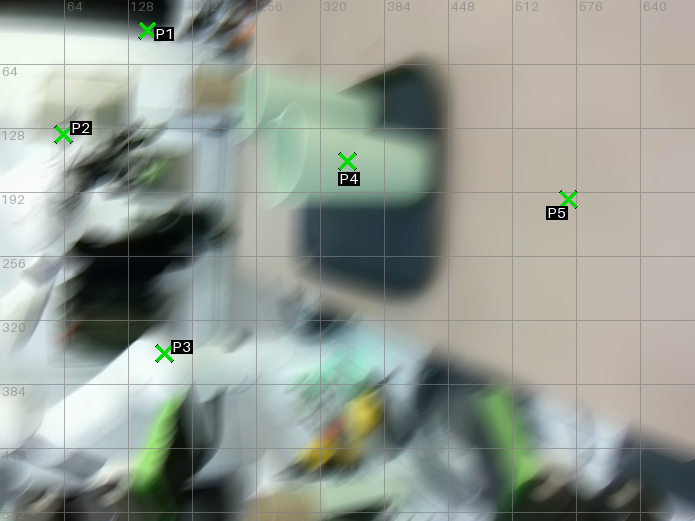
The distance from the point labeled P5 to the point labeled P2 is 4.20 metres.
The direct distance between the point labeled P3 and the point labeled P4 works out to 0.61 metres.
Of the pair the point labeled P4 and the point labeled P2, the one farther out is the point labeled P2.
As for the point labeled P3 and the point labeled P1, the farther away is the point labeled P1.
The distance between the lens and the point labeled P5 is 0.37 metres.
